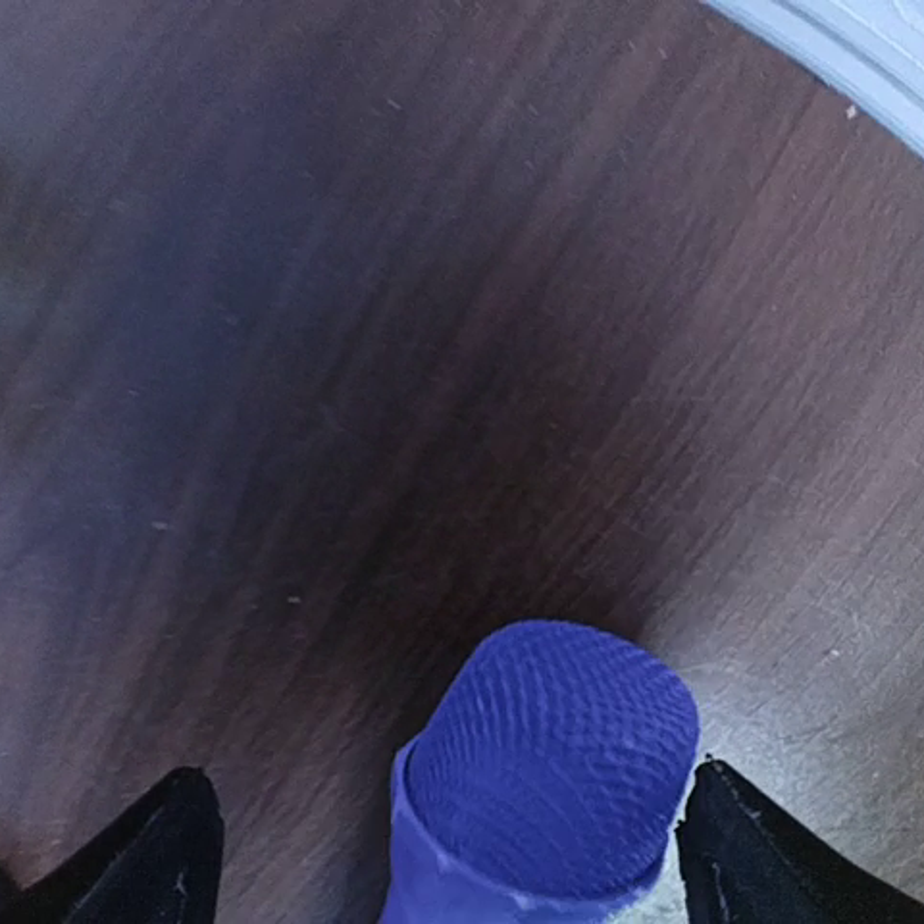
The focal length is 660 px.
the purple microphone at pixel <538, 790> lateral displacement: 1.3 centimeters to the right
